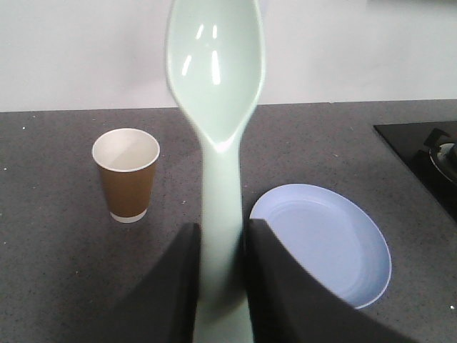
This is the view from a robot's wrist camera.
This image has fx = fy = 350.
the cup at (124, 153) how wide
3.0 in.
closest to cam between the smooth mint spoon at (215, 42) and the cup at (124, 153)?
The smooth mint spoon.
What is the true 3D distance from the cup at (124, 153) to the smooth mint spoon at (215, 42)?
17.2 in.
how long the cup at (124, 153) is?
5.7 in.
